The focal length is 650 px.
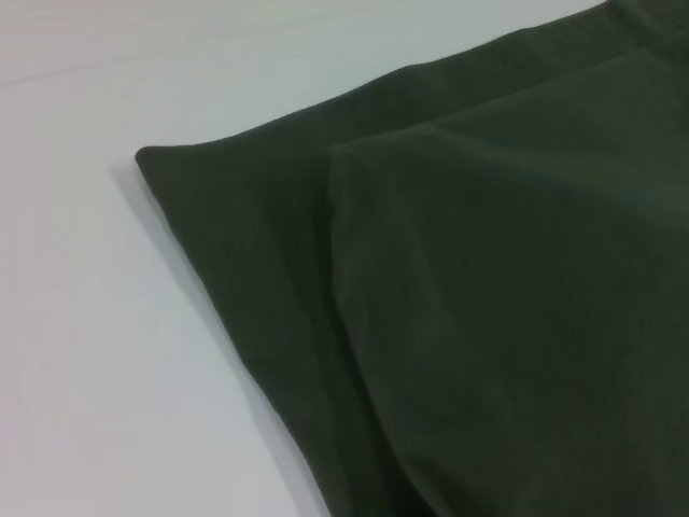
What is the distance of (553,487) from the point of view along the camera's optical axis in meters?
0.21

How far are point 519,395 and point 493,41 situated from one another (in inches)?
7.70

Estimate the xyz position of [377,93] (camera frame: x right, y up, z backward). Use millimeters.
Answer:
(19, 80, -308)

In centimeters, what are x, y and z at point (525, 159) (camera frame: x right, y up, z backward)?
(8.1, 4.4, -28.4)

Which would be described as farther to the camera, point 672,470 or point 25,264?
point 25,264

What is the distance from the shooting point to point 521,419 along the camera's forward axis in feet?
0.71

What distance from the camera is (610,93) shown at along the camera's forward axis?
31.8cm

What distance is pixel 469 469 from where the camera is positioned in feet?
0.69

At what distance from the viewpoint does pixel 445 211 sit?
26.3cm

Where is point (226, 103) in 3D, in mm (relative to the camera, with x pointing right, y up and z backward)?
(-51, 73, -303)

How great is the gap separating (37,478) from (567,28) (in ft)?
1.04

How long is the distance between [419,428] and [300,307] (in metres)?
0.06

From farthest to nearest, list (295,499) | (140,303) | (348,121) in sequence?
1. (348,121)
2. (140,303)
3. (295,499)

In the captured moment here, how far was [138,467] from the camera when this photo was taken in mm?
210

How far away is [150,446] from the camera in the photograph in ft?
0.70

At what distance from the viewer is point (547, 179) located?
0.905 ft

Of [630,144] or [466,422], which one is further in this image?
[630,144]

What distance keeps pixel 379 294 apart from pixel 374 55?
5.57 inches

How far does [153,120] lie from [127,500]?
0.17 metres

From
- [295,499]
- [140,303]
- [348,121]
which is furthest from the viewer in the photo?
[348,121]

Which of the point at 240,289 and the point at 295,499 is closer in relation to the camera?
the point at 295,499

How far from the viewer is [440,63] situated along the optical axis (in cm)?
32.4

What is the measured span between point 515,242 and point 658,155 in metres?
0.09
